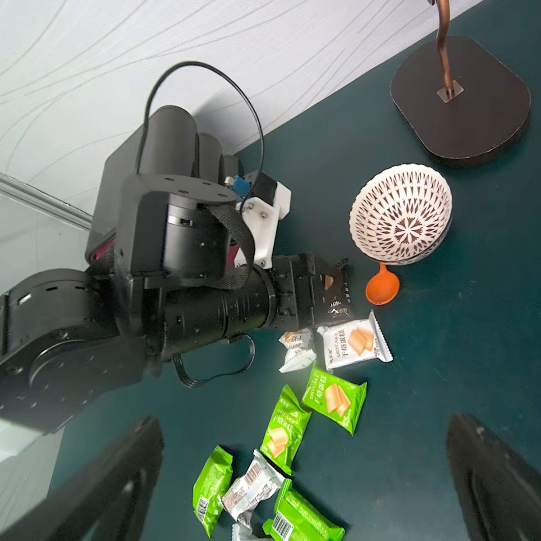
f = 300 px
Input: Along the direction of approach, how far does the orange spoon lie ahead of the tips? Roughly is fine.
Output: 0.26m.
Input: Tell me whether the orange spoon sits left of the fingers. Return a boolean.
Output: False
